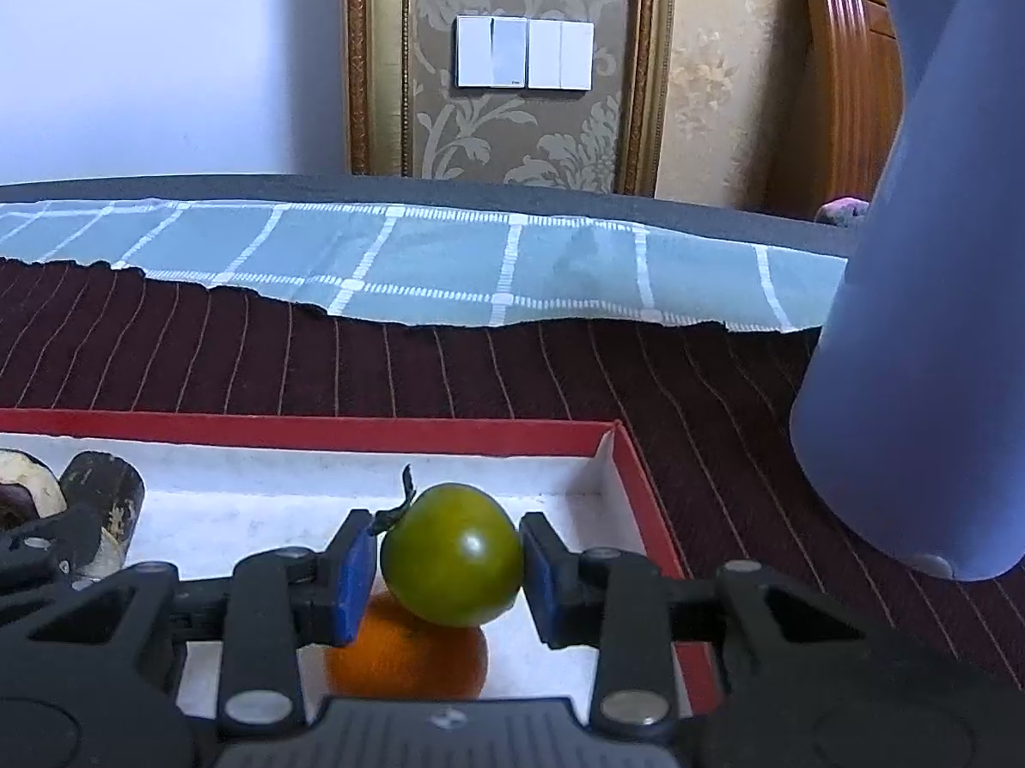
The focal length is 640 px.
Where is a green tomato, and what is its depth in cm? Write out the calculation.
Position in the image: (450, 557)
Endpoints: (404, 513), (510, 606)
Size in pixels = sqrt((510 - 404)^2 + (606 - 513)^2) = 141 px
True size ≈ 2.9 cm
Distance from the camera = focal length * true size / size in pixels = 640 * 2.9 / 141 = 13.2 cm
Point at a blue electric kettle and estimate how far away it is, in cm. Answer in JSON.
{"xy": [966, 375], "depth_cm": 16.9}
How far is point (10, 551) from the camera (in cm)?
11.6
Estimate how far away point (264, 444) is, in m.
0.220
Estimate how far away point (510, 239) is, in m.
0.426
